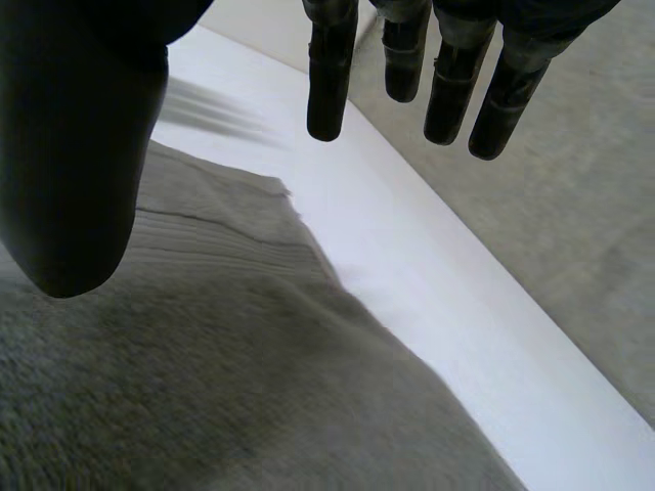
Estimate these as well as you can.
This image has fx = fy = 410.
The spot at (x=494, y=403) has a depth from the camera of 13 inches.
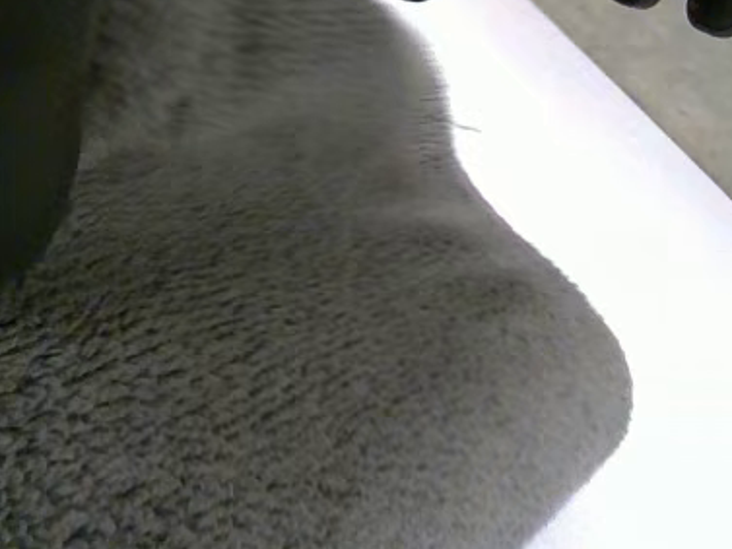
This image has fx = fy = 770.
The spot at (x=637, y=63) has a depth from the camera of 26 inches.
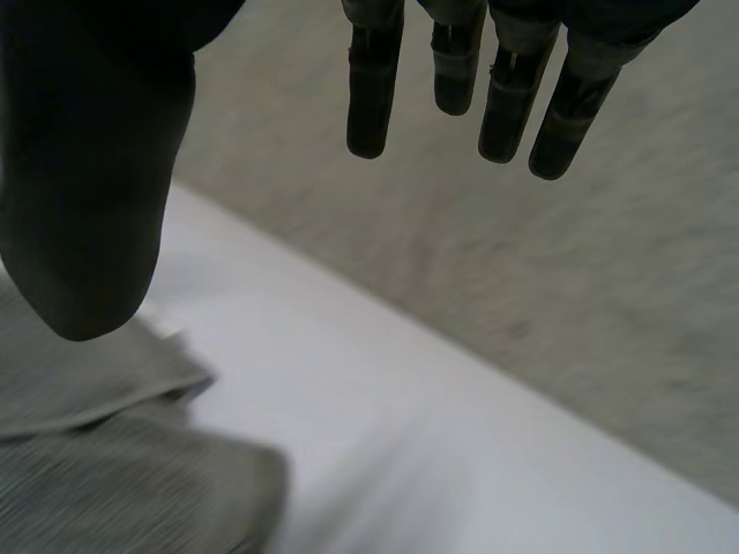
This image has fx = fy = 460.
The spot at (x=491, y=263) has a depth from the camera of 26 inches.
